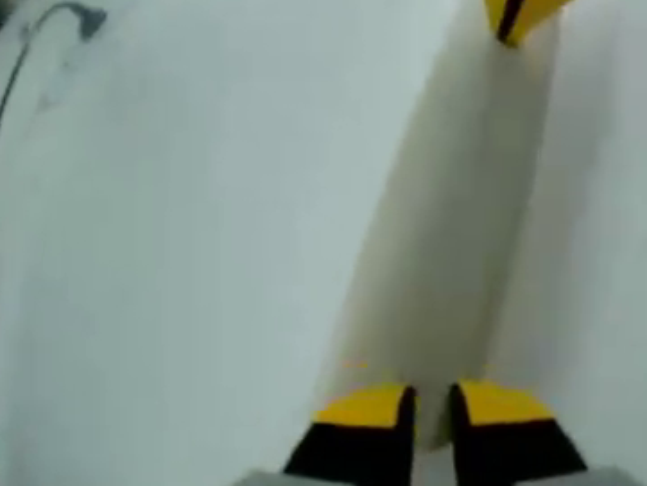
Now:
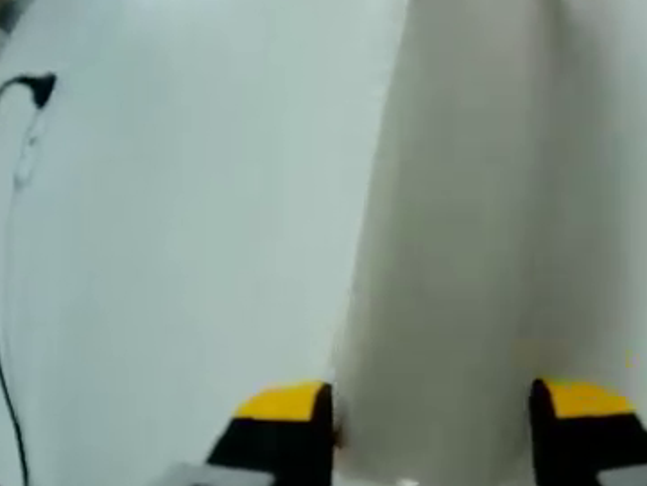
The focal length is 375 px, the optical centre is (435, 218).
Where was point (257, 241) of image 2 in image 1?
[267, 219]
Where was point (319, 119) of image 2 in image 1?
[341, 134]
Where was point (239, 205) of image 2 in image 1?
[259, 186]
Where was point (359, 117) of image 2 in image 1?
[374, 141]
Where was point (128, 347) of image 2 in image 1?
[125, 279]
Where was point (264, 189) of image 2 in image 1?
[283, 178]
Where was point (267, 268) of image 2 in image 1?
[271, 242]
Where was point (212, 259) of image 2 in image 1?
[225, 224]
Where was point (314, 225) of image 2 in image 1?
[318, 218]
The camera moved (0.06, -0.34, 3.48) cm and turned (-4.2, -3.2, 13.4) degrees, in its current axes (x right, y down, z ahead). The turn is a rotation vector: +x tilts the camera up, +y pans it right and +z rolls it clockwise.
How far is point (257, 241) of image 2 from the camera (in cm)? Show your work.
In image 1: (267, 219)
Lens distortion: too large to triangulate
Estimated depth ≈ 13.8 cm
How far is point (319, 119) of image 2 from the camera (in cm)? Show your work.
In image 1: (341, 134)
Lens distortion: too large to triangulate
Estimated depth ≈ 14.7 cm
